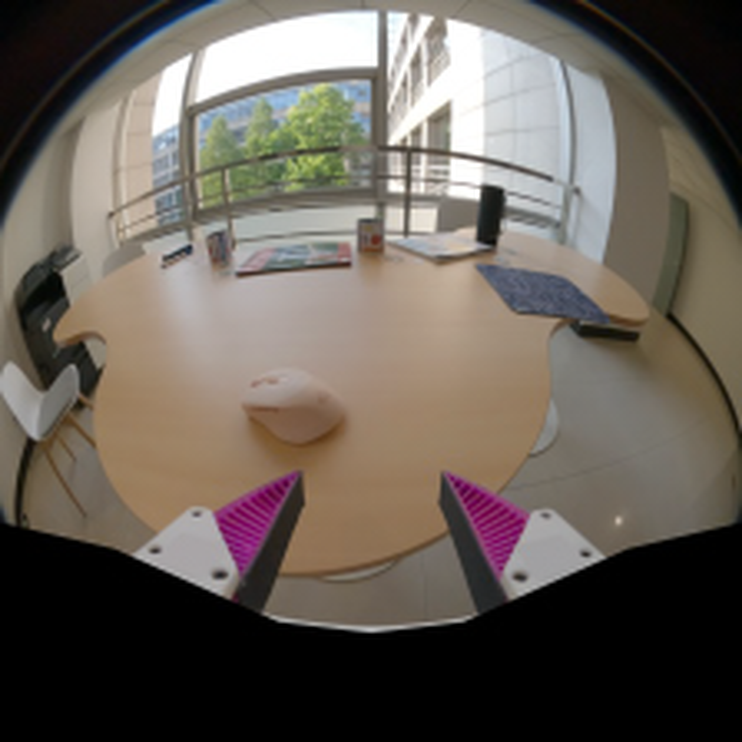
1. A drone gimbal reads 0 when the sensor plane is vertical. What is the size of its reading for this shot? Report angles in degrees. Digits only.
40
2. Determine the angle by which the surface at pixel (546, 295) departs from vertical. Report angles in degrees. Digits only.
90
